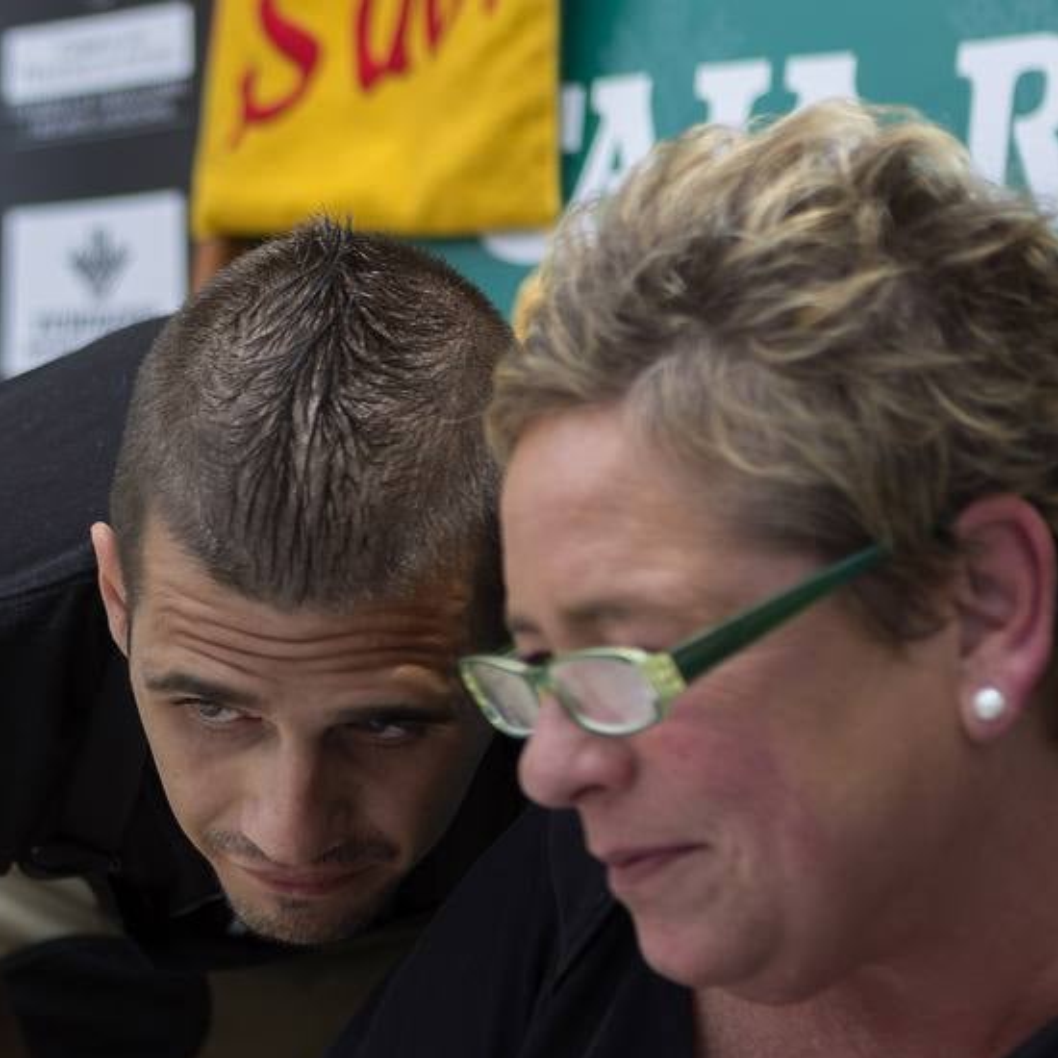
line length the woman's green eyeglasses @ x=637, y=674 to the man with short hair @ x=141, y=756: 50.9 centimetres
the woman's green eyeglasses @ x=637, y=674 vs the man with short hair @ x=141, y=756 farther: The man with short hair
